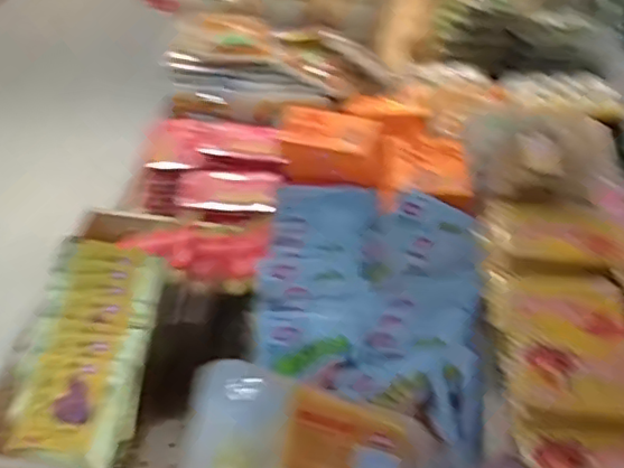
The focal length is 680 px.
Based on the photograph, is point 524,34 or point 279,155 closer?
point 279,155

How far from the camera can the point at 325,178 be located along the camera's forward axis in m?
1.434

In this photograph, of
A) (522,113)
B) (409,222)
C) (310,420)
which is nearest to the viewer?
(310,420)

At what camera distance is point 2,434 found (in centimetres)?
99.7

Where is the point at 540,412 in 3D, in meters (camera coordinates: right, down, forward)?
(0.306, 0.241, 0.933)

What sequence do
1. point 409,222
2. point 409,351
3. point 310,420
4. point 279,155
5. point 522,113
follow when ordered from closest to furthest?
point 310,420 → point 409,351 → point 409,222 → point 279,155 → point 522,113

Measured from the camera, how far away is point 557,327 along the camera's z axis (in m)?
1.032

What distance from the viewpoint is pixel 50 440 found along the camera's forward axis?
987 mm

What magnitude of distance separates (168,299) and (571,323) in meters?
0.639

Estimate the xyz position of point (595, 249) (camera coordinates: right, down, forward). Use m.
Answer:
(0.454, 0.024, 1.123)

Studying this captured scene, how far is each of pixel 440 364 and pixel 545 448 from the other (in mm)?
195

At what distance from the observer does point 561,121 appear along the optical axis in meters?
1.669

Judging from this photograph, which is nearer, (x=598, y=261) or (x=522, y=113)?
(x=598, y=261)

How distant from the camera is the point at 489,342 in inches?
41.69

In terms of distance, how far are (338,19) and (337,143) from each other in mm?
574

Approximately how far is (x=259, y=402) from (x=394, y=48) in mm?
2028

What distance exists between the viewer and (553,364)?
97.0 centimetres

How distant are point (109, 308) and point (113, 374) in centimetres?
12.7

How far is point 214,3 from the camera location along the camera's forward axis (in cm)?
173.2

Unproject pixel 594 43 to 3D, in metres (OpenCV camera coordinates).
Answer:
(0.693, -0.471, 1.723)

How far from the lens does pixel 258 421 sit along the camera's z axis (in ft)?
1.505

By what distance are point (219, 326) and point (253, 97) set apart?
724mm

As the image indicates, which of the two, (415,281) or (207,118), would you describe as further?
(207,118)
